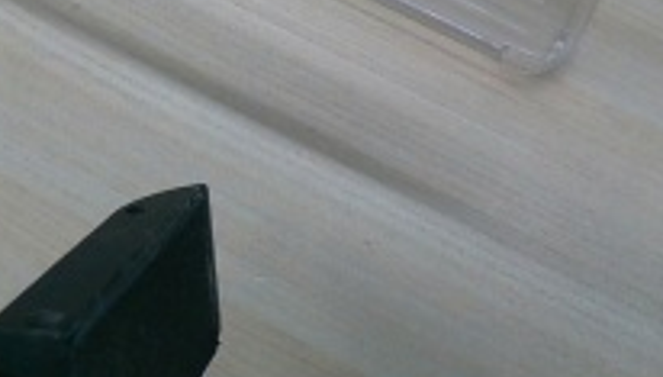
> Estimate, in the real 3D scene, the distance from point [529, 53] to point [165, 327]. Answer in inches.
Around 4.5 inches.
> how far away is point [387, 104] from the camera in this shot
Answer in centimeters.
I'd say 15.8 centimeters.
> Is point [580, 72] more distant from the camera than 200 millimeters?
No
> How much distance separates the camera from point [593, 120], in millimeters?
Roughly 157 millimeters from the viewpoint.
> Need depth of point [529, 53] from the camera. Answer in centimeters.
Close to 16.4 centimeters.
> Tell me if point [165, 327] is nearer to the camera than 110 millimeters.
Yes
